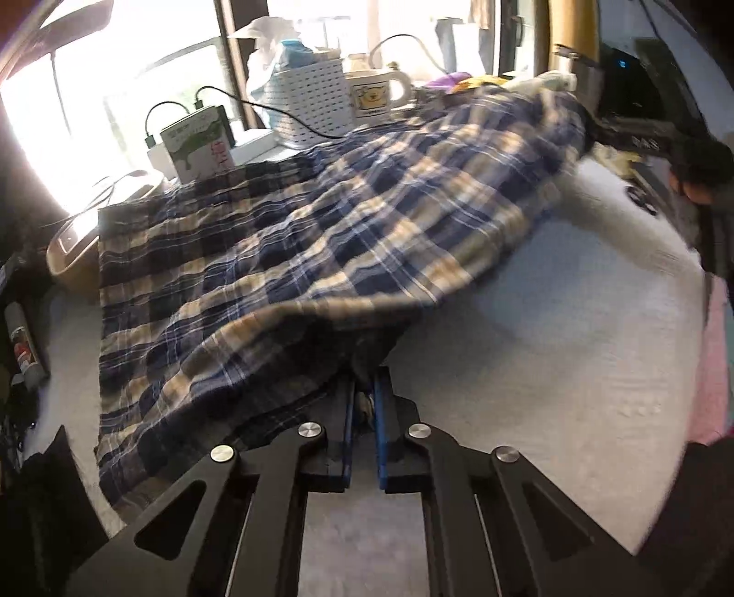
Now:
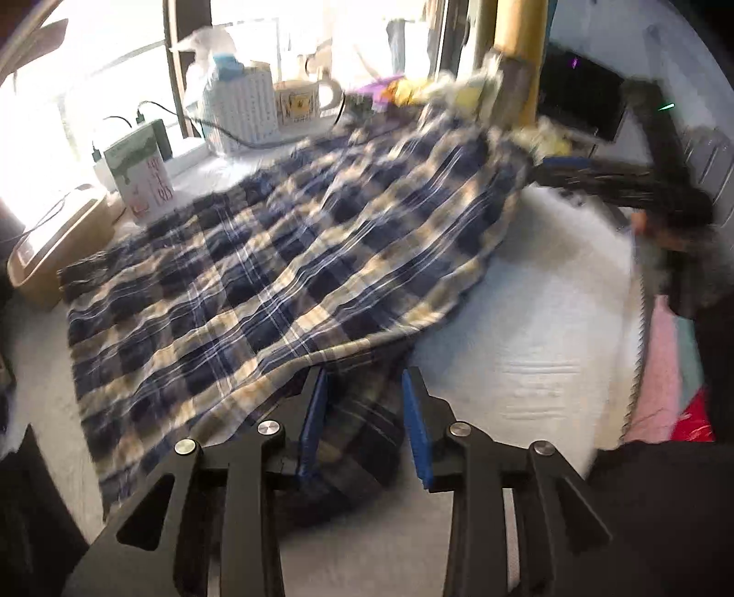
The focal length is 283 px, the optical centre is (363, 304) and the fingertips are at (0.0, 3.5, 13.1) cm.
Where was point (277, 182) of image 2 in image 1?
[330, 161]
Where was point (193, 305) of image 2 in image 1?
[228, 266]
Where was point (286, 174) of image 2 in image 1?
[340, 154]
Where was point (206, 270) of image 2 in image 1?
[248, 237]
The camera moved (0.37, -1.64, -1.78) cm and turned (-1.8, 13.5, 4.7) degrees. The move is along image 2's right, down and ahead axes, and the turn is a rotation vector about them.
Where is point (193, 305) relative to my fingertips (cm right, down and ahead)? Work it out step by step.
Match in image 1: (228, 266)
Lens distortion: too large to triangulate
Estimated depth ≈ 16.2 cm
Right of the camera ≈ -11.1 cm
Down from the camera ≈ 0.0 cm
From the fingertips = (right, down, depth) − fingertips = (-11.1, 0.0, 16.2) − (0.0, 3.5, 13.1) = (-11.1, -3.5, 3.1) cm
If I closed now, would that point be between the fingertips? no
